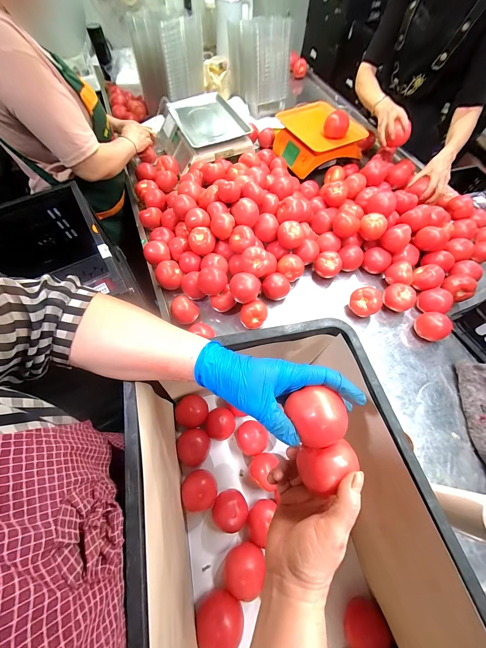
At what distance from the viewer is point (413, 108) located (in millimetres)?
876

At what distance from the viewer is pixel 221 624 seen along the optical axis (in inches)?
13.53

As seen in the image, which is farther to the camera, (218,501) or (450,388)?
(450,388)

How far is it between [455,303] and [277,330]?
0.631m

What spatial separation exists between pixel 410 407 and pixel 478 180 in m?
1.595

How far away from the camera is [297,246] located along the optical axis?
66.4cm

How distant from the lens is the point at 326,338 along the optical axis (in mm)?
393

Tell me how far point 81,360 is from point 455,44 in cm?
126.7

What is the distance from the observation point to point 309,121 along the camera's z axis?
92.9cm

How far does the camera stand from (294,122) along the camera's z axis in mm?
928

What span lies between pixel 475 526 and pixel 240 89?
5.240 ft

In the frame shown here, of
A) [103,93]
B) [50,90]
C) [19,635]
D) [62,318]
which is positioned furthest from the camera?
[103,93]

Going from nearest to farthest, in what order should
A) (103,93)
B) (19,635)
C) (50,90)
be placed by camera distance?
(19,635) < (50,90) < (103,93)

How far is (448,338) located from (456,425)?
220 mm

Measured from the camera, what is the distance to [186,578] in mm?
368

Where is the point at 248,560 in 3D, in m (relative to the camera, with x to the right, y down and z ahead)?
(0.009, 0.386, 0.386)

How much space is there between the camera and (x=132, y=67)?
1.144 m

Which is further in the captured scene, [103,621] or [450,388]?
[450,388]

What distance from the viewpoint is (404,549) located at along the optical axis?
405 millimetres

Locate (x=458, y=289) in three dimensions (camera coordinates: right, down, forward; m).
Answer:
(0.575, -0.093, 0.632)

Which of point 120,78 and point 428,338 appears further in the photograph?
point 120,78

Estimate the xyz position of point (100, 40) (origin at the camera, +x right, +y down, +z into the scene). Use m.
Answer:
(-0.616, -1.222, 1.021)

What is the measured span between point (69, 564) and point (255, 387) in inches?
7.62
